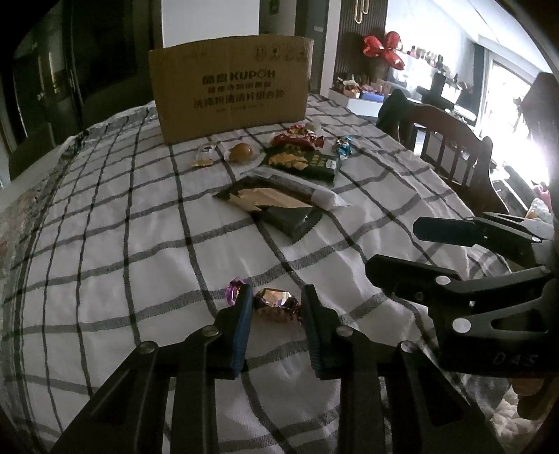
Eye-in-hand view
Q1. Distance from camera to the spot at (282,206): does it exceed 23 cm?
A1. nope

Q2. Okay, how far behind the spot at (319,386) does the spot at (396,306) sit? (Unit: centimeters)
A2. 3.0 cm

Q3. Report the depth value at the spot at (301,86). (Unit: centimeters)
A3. 27.5 cm

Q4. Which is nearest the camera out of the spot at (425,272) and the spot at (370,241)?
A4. the spot at (425,272)

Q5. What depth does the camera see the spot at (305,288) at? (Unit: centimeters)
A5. 11.4 cm

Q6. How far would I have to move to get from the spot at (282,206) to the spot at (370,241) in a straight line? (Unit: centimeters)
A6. 8.1 cm

